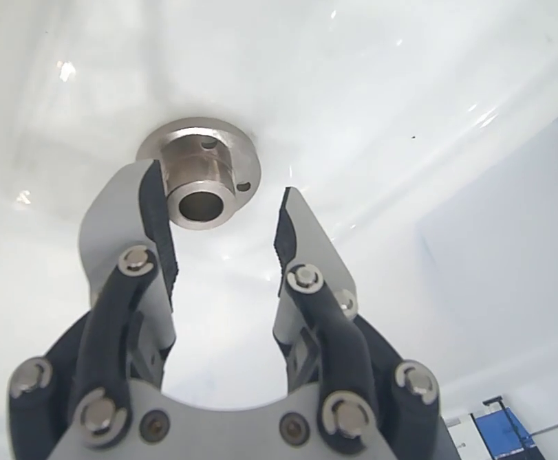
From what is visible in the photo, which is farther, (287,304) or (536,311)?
(536,311)

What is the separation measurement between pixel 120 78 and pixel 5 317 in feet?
0.670

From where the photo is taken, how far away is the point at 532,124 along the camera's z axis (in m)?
0.176

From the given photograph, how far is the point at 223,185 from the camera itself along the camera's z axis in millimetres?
129

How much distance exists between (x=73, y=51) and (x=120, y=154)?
44 mm

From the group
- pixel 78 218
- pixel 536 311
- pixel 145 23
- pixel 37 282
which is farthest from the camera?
pixel 536 311

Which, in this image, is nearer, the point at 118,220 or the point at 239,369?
the point at 118,220

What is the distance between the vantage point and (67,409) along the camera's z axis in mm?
65

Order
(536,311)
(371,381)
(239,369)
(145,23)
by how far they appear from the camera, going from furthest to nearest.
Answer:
(239,369) → (536,311) → (145,23) → (371,381)

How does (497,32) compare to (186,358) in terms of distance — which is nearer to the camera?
(497,32)

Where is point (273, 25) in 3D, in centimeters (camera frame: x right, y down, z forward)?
(-0.1, -7.0, 10.7)

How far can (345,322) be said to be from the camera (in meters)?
0.086

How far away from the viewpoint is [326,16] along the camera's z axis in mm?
109

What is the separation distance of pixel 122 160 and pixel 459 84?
149 mm

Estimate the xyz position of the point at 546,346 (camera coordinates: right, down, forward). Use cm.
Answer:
(17.8, 7.7, 24.6)

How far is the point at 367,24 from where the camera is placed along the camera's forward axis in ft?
0.379

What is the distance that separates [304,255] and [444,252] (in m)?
0.242

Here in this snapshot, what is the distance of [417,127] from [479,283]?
18.0cm

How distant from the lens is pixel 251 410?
0.065 m

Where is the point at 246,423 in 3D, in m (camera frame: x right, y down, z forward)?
(-0.006, 0.035, 0.062)

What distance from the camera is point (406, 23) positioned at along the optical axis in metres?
0.119

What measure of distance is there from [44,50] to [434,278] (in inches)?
12.56

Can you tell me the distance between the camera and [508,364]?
27.3cm
